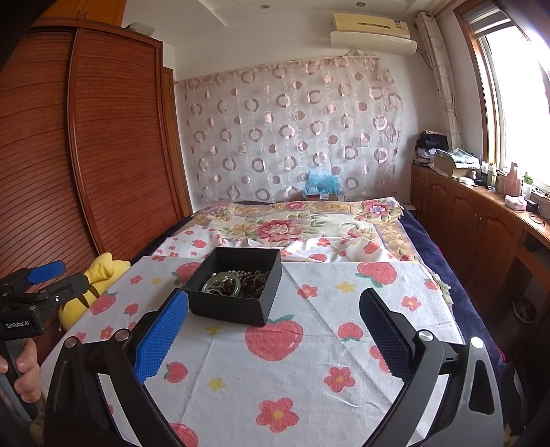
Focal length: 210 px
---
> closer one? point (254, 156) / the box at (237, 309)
box at (237, 309)
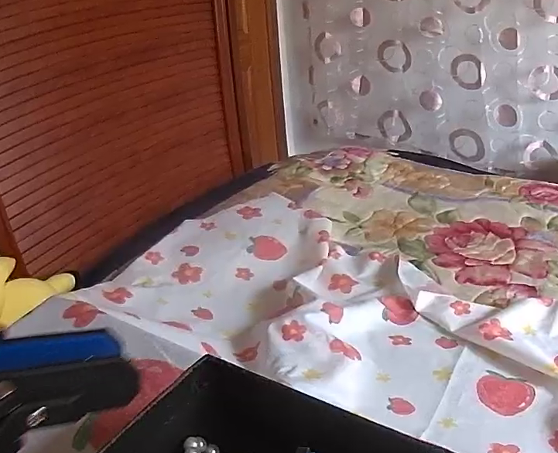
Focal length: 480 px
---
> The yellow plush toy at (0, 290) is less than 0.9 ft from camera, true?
No.
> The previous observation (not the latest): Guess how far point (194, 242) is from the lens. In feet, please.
3.5
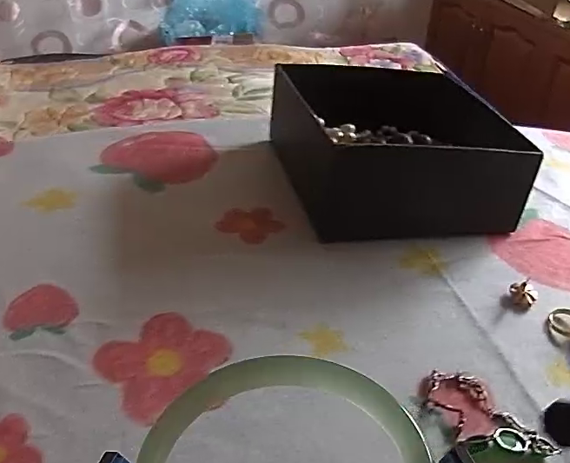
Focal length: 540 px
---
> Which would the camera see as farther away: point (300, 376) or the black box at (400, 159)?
black box at (400, 159)
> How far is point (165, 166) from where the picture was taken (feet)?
1.1
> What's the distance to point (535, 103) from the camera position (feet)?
5.6
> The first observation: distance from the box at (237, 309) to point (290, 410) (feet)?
0.5
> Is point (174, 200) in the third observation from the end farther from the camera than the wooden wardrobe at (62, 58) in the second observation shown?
Yes.
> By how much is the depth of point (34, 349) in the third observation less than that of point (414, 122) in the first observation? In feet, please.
4.6
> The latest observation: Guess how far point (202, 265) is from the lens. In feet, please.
0.8
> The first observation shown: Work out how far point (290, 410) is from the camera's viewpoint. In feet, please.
0.5
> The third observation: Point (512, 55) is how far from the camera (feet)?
5.9
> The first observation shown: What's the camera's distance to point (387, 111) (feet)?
5.3
